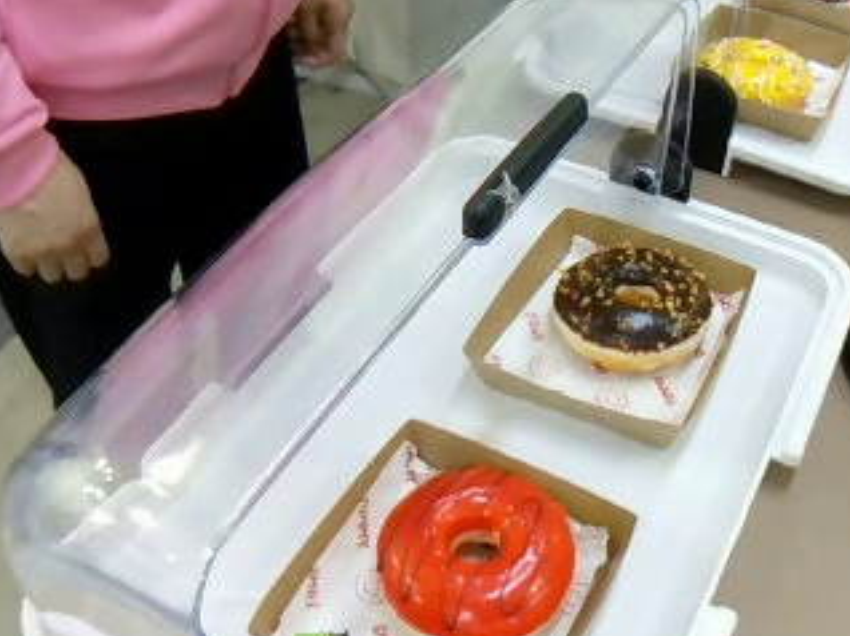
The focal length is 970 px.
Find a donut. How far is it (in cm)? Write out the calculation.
Position in the image: (474, 549)
Opposite edges: (378, 558), (576, 558)
Size in pixels = 576 - 378 = 198 px
Real size: about 9.3 cm
Distance from the camera = focal length * real size / size in pixels = 970 * 9.3 / 198 = 45.6 cm
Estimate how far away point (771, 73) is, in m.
0.754
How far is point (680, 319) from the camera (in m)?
0.566
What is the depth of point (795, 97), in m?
0.748
